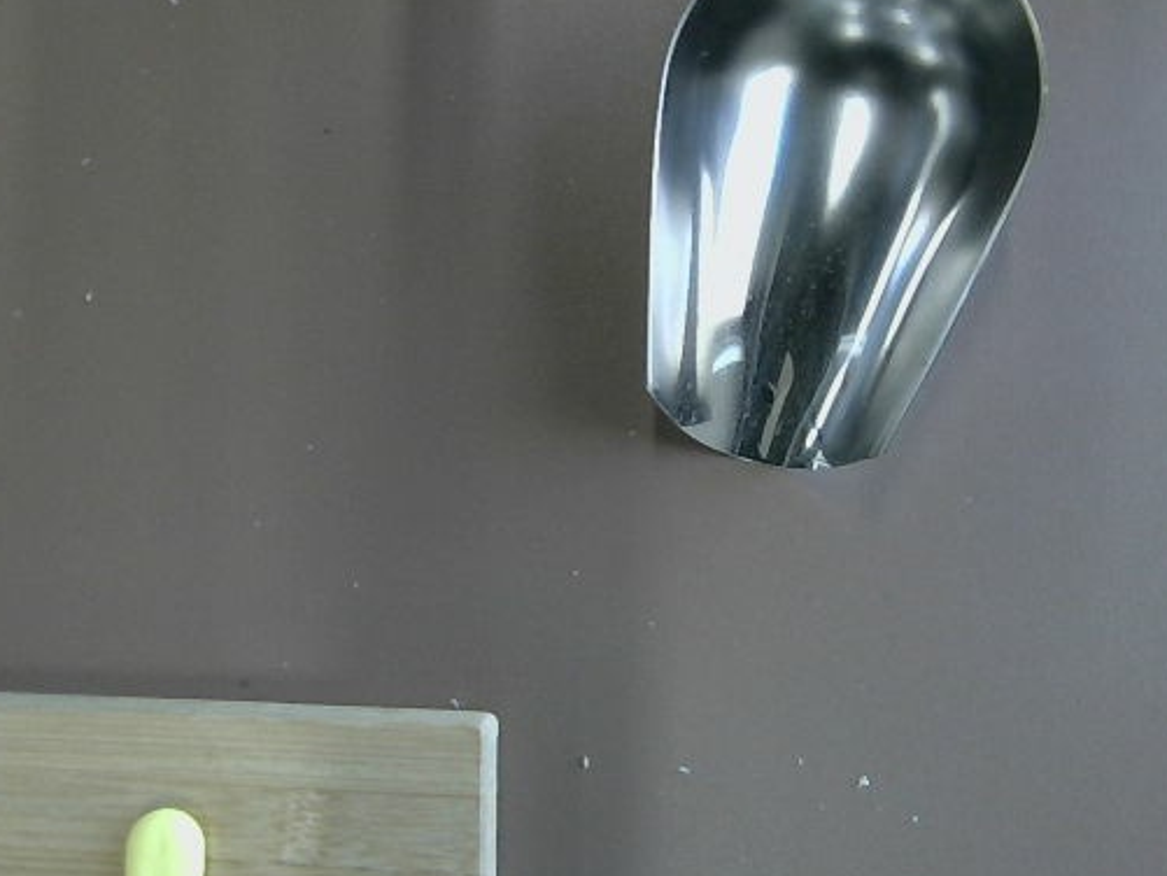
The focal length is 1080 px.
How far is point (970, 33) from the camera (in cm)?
27.5
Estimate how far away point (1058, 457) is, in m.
0.31
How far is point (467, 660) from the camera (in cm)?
32.2
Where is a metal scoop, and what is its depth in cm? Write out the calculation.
Pixel: (856, 80)
Edge pixels: (658, 134), (1016, 185)
Size in the image = sqrt((1016 - 658)^2 + (185 - 134)^2) = 362 px
Physical size ≈ 9.3 cm
Distance from the camera = focal length * physical size / size in the image = 1080 * 9.3 / 362 = 27.7 cm
